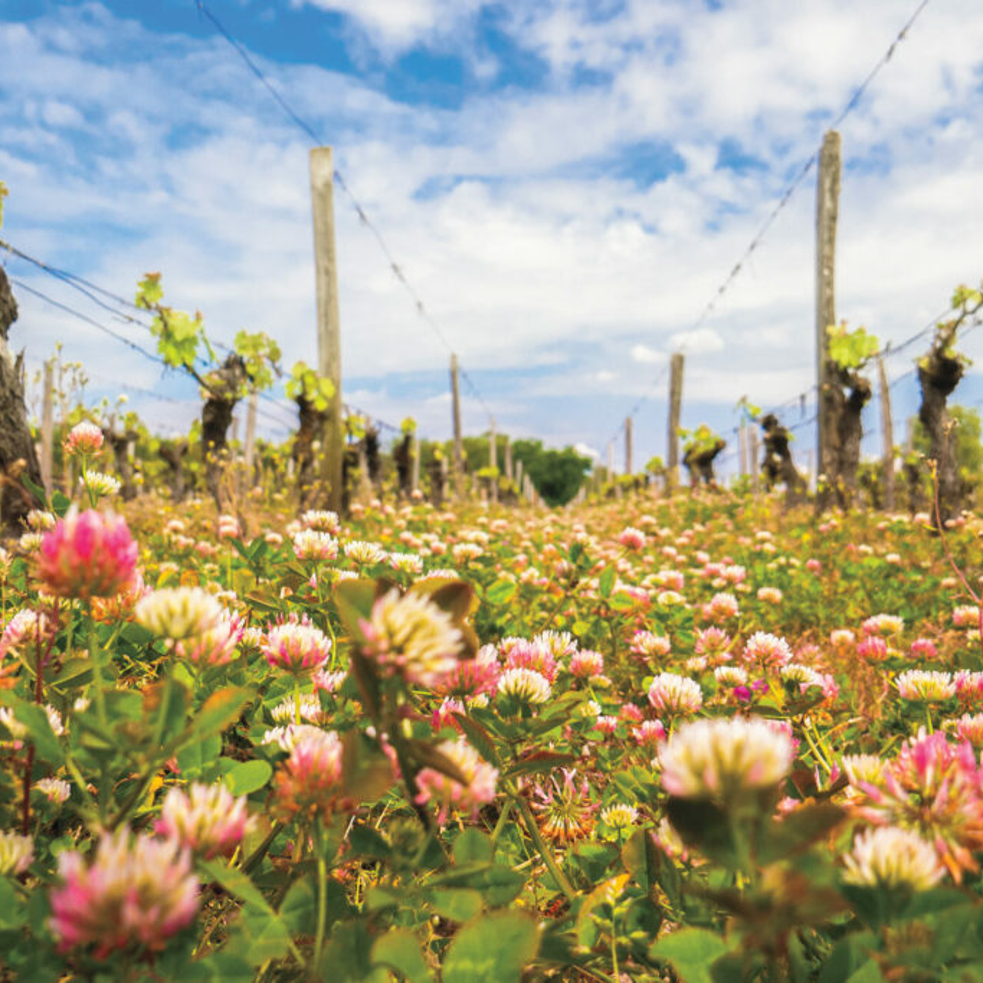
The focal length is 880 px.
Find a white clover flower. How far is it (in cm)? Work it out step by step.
Location: (723, 757)
Endpoints: (658, 764), (792, 750)
Apparent size = √((792 − 658)² + (764 − 750)²) = 135 px
True size ≈ 2.2 cm
Distance from the camera = focal length × true size ÷ apparent size = 880 × 2.2 ÷ 135 = 14.3 cm
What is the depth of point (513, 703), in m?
0.225
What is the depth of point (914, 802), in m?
0.164
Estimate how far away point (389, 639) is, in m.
0.152
